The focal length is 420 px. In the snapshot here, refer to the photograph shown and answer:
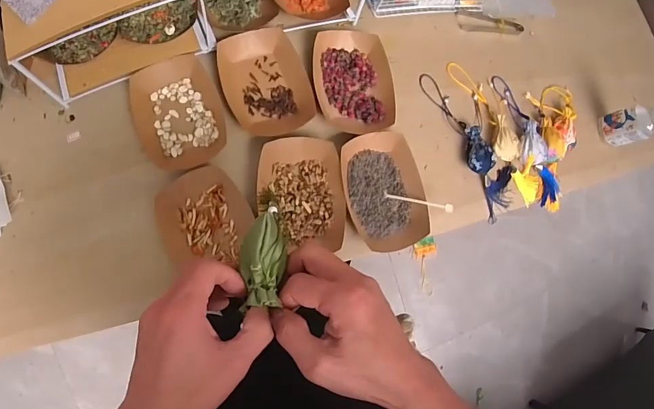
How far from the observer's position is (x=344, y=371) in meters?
0.245

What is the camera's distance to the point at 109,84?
1.781 feet

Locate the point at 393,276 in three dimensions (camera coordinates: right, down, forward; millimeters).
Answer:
(238, 243, 1433)

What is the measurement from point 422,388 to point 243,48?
0.540 metres

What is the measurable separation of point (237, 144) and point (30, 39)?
32.3 centimetres

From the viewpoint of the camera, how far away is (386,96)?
0.640m

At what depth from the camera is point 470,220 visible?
0.670 m

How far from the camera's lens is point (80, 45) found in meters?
0.512

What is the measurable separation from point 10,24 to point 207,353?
46.7 cm

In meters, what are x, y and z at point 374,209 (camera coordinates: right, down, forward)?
(0.072, 0.007, 0.620)

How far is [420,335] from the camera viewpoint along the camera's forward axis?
1.548 metres

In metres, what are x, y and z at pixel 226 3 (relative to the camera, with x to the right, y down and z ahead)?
(-0.140, -0.331, 0.606)

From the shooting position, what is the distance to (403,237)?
2.068 ft

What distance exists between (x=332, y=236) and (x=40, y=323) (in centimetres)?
46.4

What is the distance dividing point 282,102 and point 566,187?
1.909 ft

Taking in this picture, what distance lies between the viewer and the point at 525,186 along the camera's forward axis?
2.353 feet

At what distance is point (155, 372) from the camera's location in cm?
22.5
